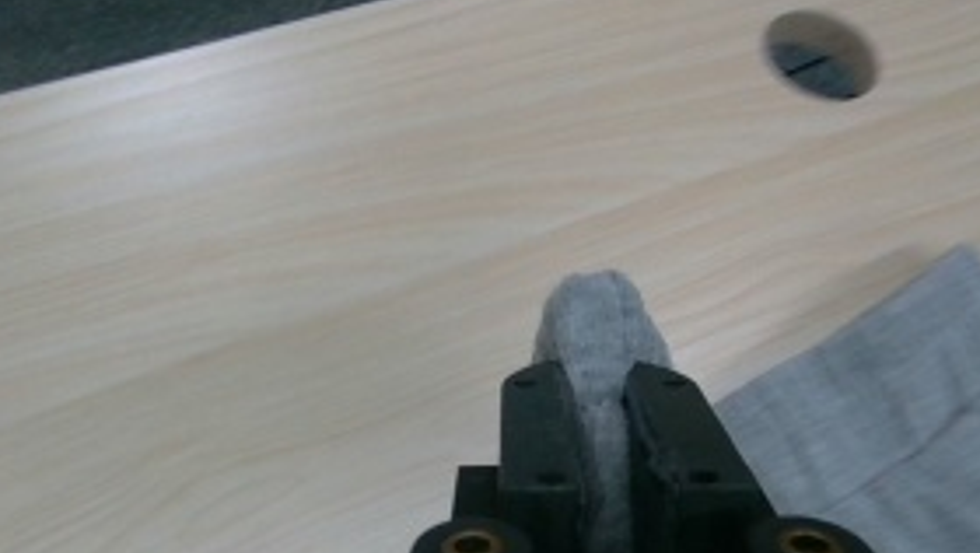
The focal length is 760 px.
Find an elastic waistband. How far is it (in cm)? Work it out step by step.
Pixel: (845, 411)
Opposite edges: (849, 326), (925, 444)
Apparent size = sqrt((925 - 849)**2 + (444 - 326)**2) = 140 px
Actual size ~ 4.6 cm
Depth = focal length * actual size / apparent size = 760 * 4.6 / 140 = 25.0 cm
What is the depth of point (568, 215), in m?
0.265
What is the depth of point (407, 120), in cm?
27.1
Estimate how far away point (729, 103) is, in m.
0.297
